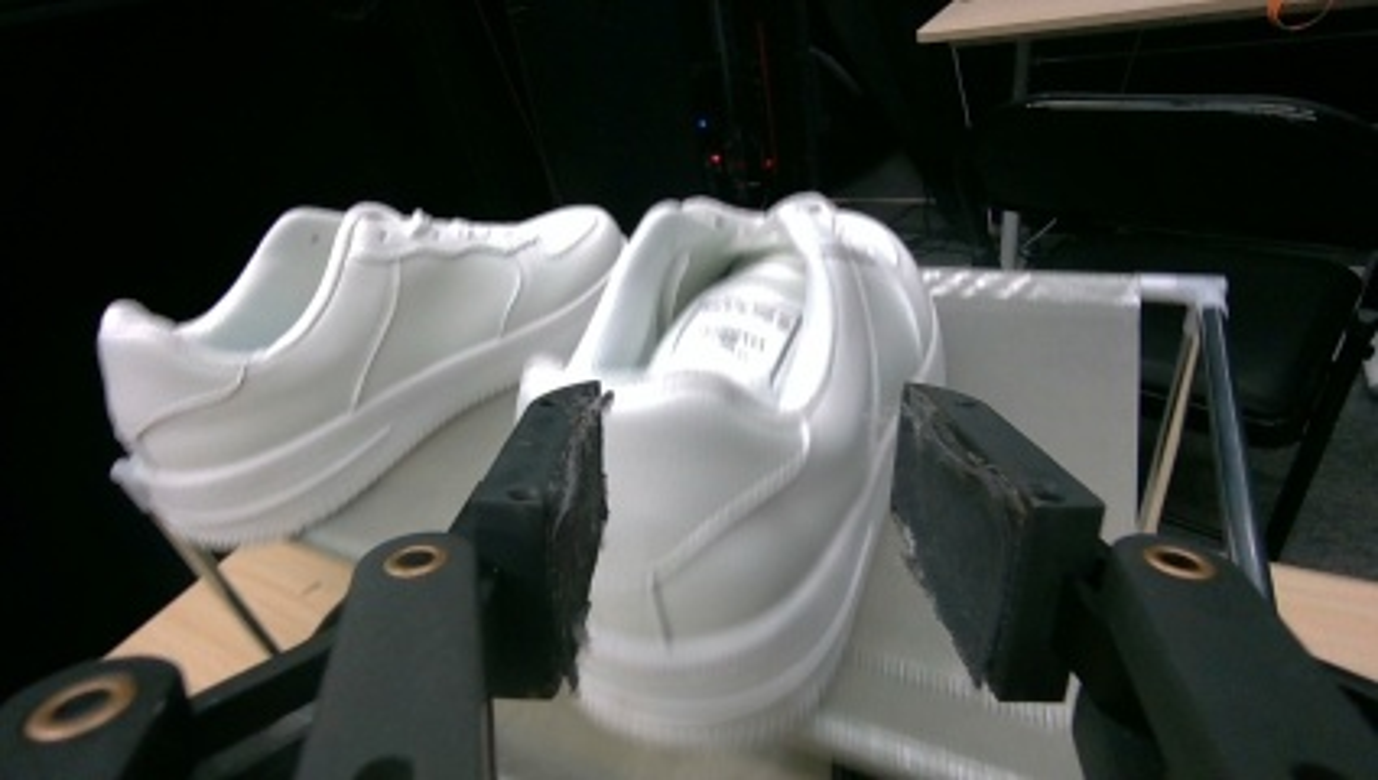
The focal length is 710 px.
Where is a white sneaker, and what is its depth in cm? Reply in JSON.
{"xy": [381, 323], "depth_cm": 29.6}
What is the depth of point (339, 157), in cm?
123.9
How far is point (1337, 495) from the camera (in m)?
1.194
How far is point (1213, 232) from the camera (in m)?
0.766
